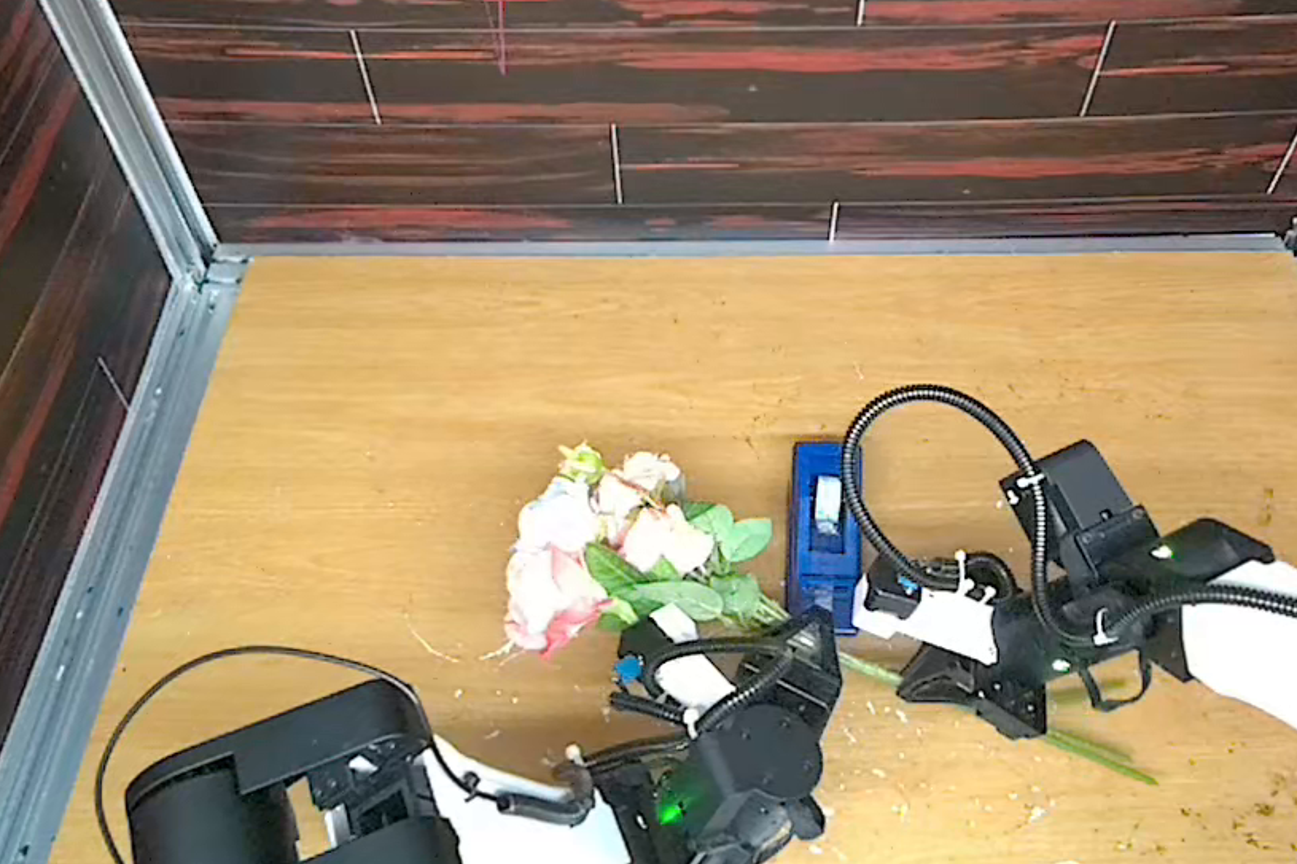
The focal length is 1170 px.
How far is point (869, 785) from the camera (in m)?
0.881
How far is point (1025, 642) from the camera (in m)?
0.731
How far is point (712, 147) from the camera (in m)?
1.138
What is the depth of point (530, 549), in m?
0.789
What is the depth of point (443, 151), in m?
1.142
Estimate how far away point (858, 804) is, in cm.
86.8
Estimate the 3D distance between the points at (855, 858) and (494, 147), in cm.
72.0
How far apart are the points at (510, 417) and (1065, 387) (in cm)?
52.5
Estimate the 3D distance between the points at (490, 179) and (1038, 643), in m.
0.709
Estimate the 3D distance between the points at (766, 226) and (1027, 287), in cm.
27.4
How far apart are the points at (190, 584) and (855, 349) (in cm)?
63.6
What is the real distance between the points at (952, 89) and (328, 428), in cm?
65.9
